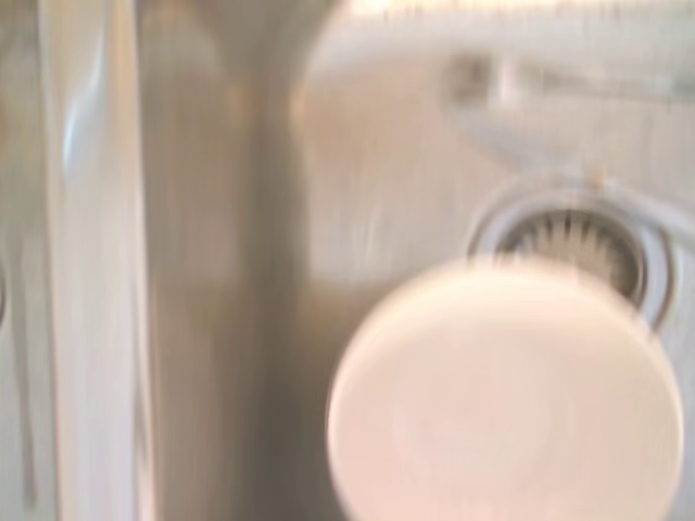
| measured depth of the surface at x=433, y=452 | 31.7 cm |
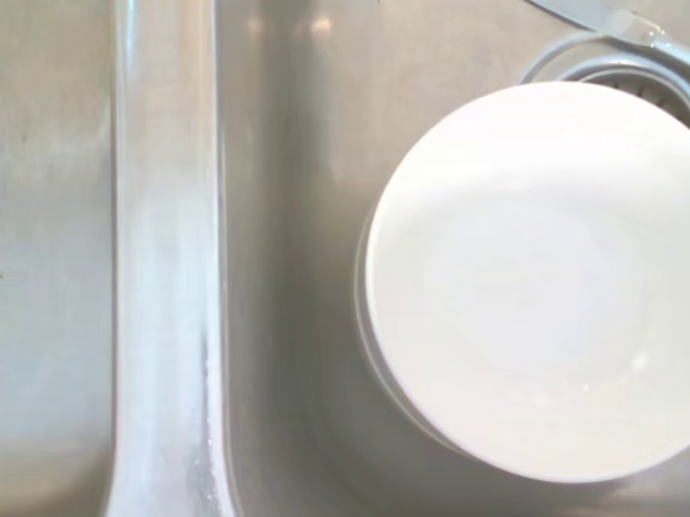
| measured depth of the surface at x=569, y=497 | 43.5 cm |
